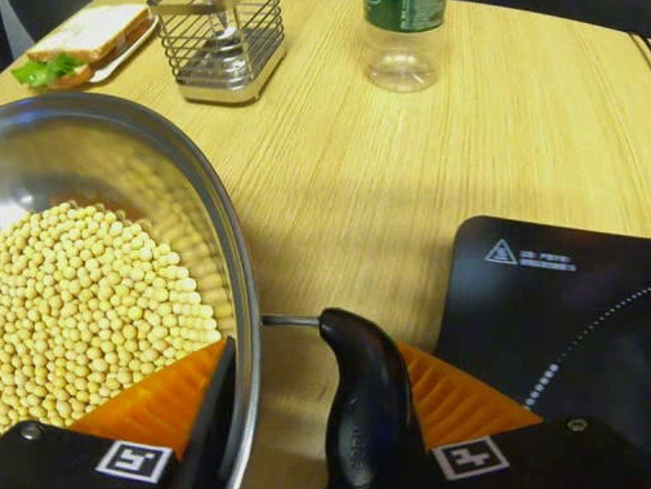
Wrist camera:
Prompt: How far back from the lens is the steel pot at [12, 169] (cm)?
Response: 18.9 cm

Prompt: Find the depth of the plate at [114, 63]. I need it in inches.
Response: 14.2 in

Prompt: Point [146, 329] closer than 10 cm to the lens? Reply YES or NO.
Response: NO

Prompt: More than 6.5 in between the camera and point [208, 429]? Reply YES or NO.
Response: NO

